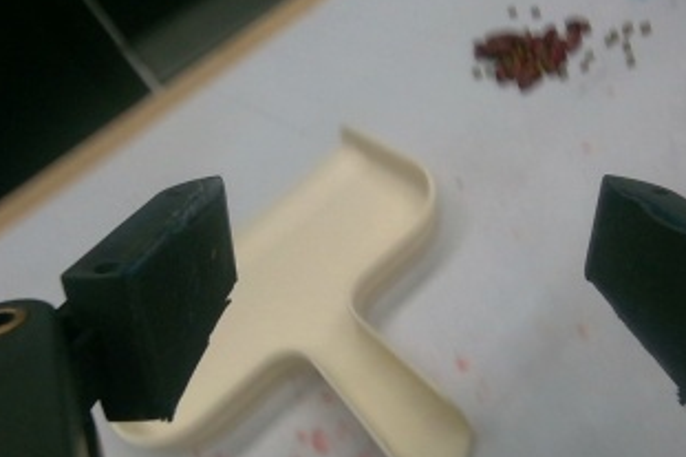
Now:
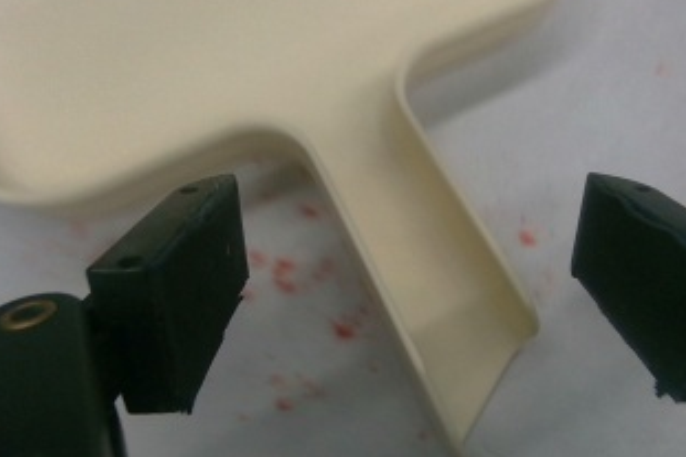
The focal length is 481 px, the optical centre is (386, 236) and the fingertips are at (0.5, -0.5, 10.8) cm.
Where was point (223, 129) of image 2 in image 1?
[264, 359]
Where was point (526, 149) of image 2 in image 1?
[446, 312]
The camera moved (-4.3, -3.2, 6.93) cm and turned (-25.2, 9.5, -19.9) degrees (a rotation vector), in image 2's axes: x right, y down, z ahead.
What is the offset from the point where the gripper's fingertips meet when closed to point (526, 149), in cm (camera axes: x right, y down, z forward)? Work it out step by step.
Same point in image 1: (446, 312)
Lens distortion: small
With the camera's turn undone = (446, 312) rotated by (25.2, -9.5, 19.9) degrees = (374, 102)
Shift in x = 374 − 526 = -152 px
Pixels from centre = 374 − 386 = -12 px
Depth = (focal length × move right − pixels from centre × move ahead) ÷ shift = (481 × (-4.3) − (-12) × 6.93) ÷ (-152) = (-2068.3 − (-83.16)) ÷ (-152) = -1985.14 ÷ (-152) = 13.1 cm
Right of the camera = (x − centre x) × depth ÷ focal length = (526 − 386) × 13.1 ÷ 481 = 3.8 cm
Down from the camera = (y − centre y) × depth ÷ focal length = (149 − 236) × 13.1 ÷ 481 = -2.4 cm
From the fingertips = (right, down, depth) − fingertips = (3.8, -2.4, 13.1) − (0.5, -0.5, 10.8) = (3.3, -1.9, 2.3) cm
Is that point where the fingertips would close? no
